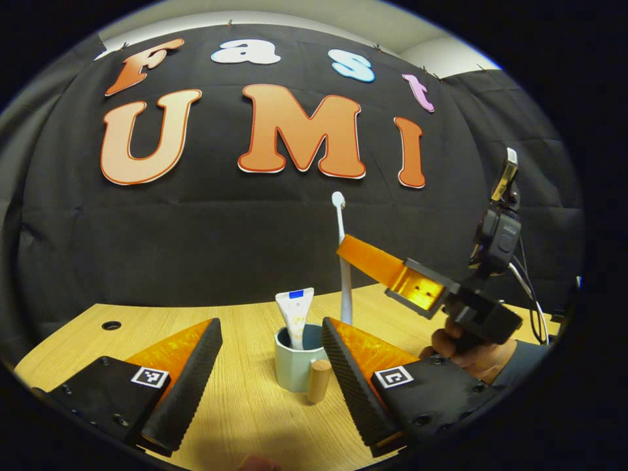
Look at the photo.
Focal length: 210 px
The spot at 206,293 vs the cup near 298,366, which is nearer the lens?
cup near 298,366
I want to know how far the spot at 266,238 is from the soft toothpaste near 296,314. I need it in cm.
33.8
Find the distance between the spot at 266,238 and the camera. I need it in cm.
54.4
